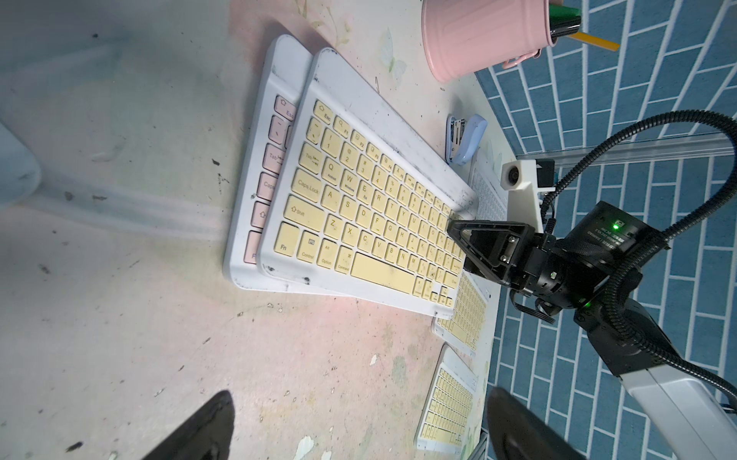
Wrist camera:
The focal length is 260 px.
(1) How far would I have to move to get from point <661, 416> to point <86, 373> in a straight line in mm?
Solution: 451 millimetres.
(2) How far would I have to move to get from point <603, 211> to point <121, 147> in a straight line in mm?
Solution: 383 millimetres.
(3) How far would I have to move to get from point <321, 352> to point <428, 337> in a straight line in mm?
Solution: 206 millimetres.
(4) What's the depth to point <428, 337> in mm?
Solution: 374 millimetres.
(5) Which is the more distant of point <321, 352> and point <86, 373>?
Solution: Point <321, 352>.
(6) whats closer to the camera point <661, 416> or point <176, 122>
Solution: Point <176, 122>.
